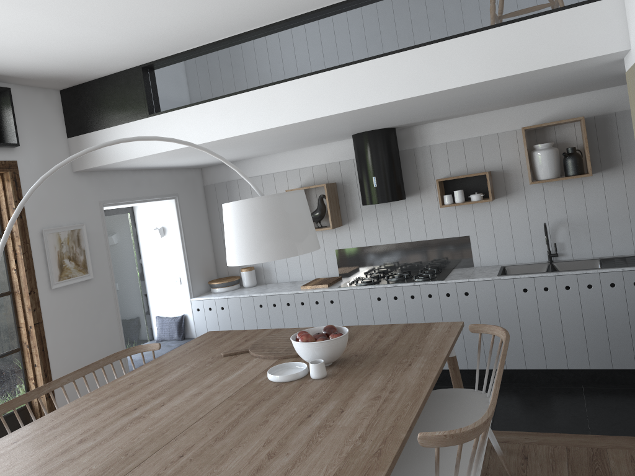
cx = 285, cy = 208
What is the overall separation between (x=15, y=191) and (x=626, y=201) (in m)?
4.87

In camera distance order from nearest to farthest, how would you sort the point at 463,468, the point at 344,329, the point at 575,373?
1. the point at 463,468
2. the point at 344,329
3. the point at 575,373

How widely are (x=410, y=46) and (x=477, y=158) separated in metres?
1.97

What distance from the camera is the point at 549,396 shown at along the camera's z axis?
4.16 m

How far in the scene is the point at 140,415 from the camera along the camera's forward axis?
2583mm

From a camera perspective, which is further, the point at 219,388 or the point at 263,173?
the point at 263,173

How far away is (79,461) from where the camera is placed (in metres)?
2.18

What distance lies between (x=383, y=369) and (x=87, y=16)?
250 cm

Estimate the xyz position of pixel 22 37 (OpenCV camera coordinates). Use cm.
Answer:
(-157, -102, 327)

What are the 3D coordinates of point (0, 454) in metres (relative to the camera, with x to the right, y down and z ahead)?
(-1.23, 1.06, 2.37)

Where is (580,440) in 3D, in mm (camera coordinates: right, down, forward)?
(1718, 1350, 3191)

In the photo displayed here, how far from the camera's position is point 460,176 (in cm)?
487

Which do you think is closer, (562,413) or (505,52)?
(505,52)

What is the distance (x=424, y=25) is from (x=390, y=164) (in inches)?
71.3

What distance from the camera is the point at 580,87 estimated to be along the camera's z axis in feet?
13.7

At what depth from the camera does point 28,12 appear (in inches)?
115

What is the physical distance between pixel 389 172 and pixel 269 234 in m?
2.84

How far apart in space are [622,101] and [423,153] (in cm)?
166

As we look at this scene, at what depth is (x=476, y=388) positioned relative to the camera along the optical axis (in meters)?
2.98

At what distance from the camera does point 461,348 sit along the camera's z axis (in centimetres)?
467

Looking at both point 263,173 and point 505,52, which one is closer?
point 505,52

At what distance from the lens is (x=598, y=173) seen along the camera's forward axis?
15.2 ft

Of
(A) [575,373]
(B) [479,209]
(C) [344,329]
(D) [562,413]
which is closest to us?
(C) [344,329]
